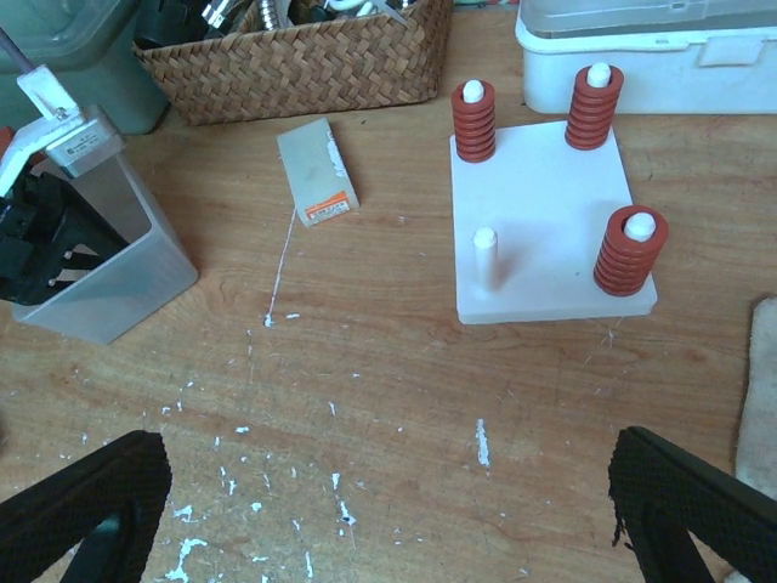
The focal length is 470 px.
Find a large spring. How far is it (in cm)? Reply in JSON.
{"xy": [637, 231], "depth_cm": 24.3}
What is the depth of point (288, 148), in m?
0.405
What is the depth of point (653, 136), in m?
0.355
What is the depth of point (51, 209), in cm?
29.1
